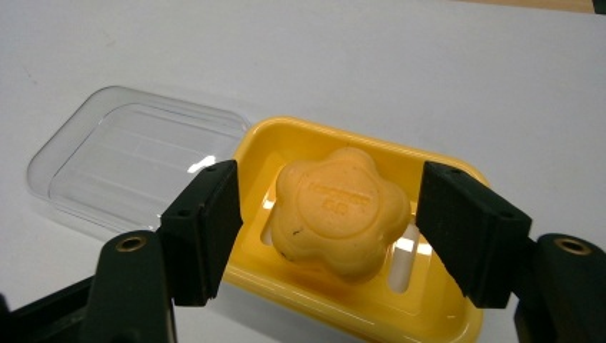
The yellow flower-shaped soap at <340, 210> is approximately 60 mm in width.
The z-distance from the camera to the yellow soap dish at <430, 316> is 138 mm.
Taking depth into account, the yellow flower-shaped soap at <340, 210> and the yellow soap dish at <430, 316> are 63 mm apart.
